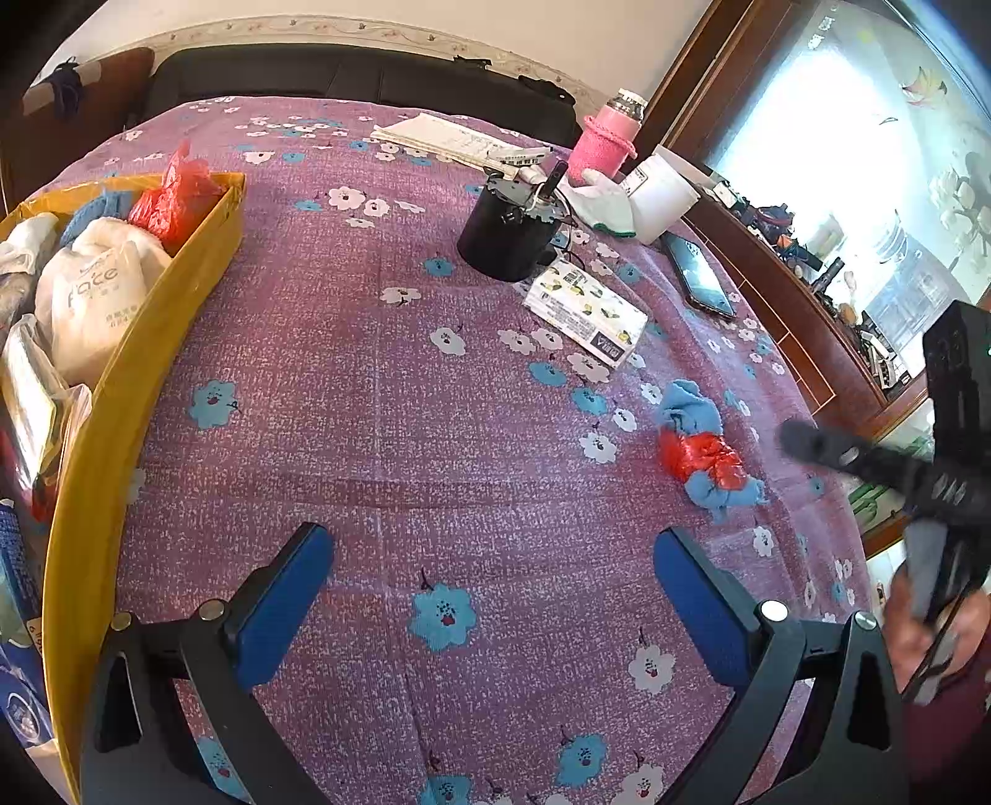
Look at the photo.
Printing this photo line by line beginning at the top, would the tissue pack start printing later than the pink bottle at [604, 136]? yes
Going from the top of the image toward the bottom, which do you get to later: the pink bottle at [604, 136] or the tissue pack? the tissue pack
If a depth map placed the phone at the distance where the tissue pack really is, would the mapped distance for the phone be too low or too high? too low
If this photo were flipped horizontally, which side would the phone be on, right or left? left
